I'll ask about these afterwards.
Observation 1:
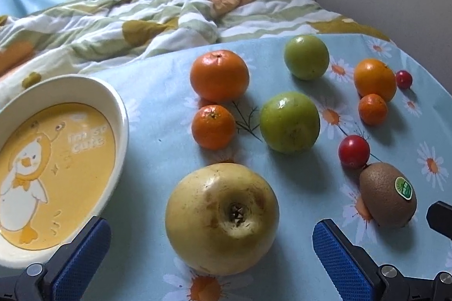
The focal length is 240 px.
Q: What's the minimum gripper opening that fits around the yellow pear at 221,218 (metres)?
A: 0.064 m
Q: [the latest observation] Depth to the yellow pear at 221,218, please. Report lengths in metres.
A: 0.119 m
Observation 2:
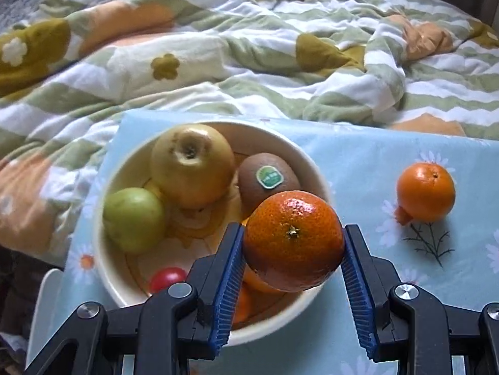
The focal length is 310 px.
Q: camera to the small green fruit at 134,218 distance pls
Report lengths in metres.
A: 0.206 m
